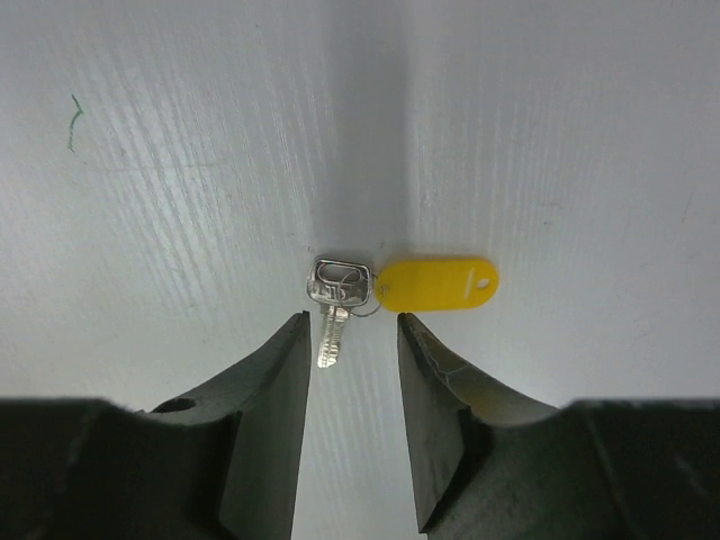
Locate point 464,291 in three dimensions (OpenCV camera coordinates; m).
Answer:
(0.041, 0.008, 0.173)

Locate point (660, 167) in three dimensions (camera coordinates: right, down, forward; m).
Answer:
(0.109, -0.038, 0.157)

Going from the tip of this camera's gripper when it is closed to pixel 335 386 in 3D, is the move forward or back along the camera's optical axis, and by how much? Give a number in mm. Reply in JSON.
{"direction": "forward", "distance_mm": 46}

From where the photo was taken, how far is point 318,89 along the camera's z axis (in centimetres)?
13.6

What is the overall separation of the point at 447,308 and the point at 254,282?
0.076 metres

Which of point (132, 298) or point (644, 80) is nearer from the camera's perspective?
point (644, 80)

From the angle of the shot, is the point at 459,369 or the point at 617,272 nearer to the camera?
the point at 459,369

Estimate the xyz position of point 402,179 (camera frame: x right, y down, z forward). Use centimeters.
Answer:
(1.5, -3.2, 15.2)

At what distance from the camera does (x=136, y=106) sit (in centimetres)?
13.3

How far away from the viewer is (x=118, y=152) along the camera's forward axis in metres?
0.139

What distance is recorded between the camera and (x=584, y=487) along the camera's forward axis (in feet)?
0.113

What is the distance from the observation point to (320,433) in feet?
0.687

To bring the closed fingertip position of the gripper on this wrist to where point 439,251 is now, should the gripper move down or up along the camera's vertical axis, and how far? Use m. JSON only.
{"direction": "up", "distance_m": 0.024}

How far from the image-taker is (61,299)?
0.163 metres

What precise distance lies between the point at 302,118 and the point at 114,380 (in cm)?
13.5

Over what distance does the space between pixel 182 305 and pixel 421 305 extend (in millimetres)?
93

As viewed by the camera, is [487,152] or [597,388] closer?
[487,152]

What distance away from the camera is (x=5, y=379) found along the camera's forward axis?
17.9 centimetres

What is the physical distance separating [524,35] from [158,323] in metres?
0.164

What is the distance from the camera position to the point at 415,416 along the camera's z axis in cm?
10.4

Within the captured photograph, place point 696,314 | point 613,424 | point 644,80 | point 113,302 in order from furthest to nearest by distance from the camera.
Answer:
point 696,314 → point 113,302 → point 644,80 → point 613,424

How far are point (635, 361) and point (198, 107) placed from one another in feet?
0.699

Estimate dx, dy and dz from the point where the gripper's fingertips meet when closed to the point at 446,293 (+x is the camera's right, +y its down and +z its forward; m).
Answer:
(0.036, -0.008, 0.023)

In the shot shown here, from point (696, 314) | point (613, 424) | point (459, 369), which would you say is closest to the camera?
point (613, 424)

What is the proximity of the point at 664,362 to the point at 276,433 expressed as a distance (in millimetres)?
201

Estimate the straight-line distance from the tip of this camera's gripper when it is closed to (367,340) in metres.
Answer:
0.037

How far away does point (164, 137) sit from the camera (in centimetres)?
13.9
